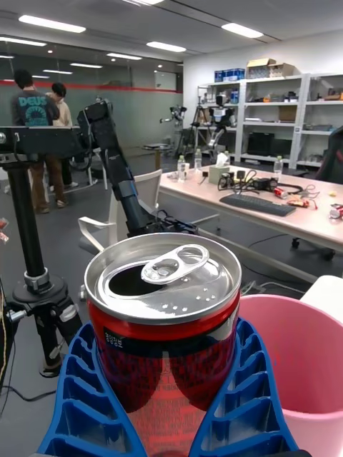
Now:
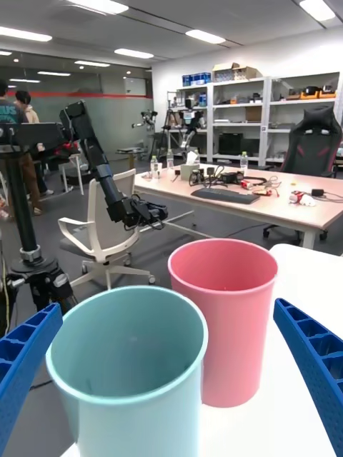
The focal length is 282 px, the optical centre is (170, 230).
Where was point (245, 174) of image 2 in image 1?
[279, 181]
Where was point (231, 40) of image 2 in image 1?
[268, 35]
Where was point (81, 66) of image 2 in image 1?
[113, 59]
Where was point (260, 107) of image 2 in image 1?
[295, 107]
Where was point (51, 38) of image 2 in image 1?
[84, 29]
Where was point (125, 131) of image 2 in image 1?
[152, 126]
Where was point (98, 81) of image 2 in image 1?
[129, 74]
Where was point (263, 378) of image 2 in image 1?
out of view
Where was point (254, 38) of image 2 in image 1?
[295, 32]
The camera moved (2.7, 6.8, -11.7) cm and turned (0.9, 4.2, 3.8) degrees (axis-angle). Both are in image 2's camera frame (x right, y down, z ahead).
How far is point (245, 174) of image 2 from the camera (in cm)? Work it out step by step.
In image 1: (279, 181)
Lens distortion: small
Without the rotation = (279, 181) rotated by (-0.9, -4.2, -3.8) degrees = (252, 180)
Parallax in x = 252 - 245 = 7 px, too small to triangulate
Estimated depth ≈ 240.3 cm
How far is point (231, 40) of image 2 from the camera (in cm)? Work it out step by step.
In image 1: (268, 35)
Lens distortion: small
Without the rotation = (268, 35) rotated by (-0.9, -4.2, -3.8) degrees = (232, 40)
Parallax in x = 232 - 231 = 1 px, too small to triangulate
Estimated depth ≈ 617.1 cm
